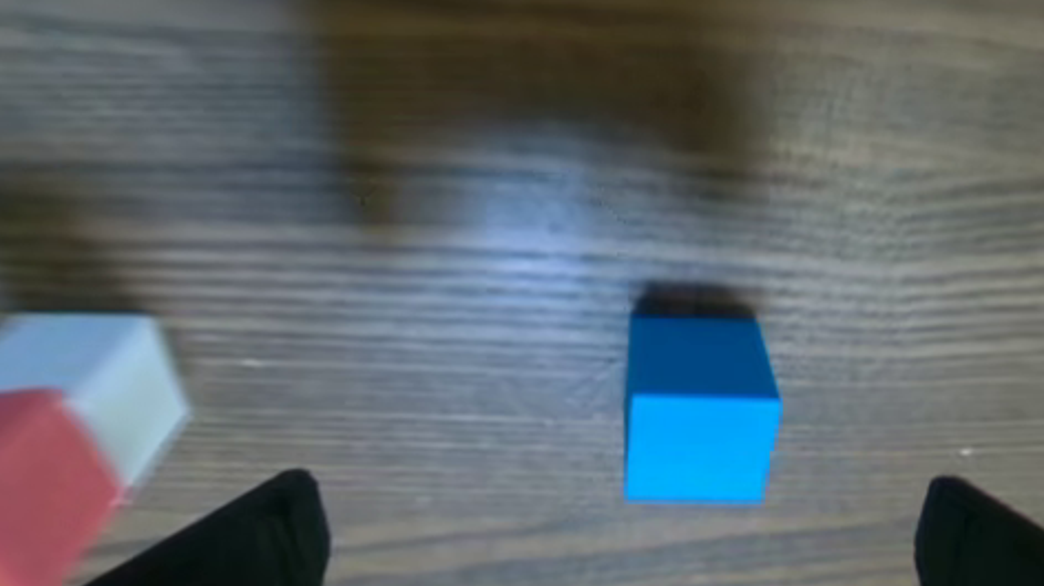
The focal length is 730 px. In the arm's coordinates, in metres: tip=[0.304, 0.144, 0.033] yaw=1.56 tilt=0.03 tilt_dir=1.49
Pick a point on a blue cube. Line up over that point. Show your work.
Blue cube: pixel (700, 405)
Spot straight below the gripper: (624, 378)
Error right in the picture ≈ 0.013 m
Error up in the picture ≈ -0.002 m
Picture right, in the arm's axes = (cos(yaw), sin(yaw)) = (cos(1.56), sin(1.56)) = (0.011, 1.000)
Picture up, in the arm's axes = (-sin(yaw), cos(yaw)) = (-1.000, 0.011)
Move = error right × picture right + error up × picture up = 0.013 × (0.011, 1.000) + (-0.002) × (-1.000, 0.011) = (0.002, 0.013) m
New position = tip + move = (0.304, 0.144) + (0.002, 0.013) = (0.306, 0.157) m
Distance to move = √(0.002² + 0.013²) = 0.013 m
Lined up before the move (within 0.02 m)? 0.013 < 0.02, so yes
